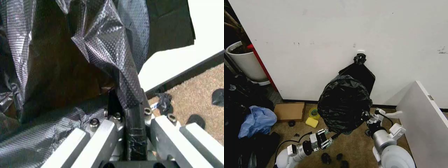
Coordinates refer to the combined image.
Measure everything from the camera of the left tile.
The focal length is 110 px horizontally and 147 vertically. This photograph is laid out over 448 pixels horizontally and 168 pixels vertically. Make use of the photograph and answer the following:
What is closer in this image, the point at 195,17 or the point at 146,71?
the point at 195,17

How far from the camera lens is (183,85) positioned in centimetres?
55.6

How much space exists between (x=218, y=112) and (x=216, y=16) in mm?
268

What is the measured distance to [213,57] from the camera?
0.487 metres

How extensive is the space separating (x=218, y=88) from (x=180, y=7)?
1.102 ft

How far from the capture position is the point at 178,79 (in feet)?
1.843

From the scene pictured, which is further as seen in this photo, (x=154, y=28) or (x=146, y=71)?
(x=146, y=71)

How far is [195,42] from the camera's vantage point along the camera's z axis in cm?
45.0

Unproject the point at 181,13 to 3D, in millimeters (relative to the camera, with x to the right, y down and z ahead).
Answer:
(216, -164, 340)

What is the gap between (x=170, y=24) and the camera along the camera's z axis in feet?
1.205

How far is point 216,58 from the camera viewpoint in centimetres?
48.8

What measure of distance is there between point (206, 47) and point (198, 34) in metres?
0.070

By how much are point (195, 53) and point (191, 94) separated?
0.142 metres

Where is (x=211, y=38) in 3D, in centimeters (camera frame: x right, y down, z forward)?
(39.6, -13.7, 43.9)

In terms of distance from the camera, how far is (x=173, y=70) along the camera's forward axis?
533 mm

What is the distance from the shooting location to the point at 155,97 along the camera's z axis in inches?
24.06
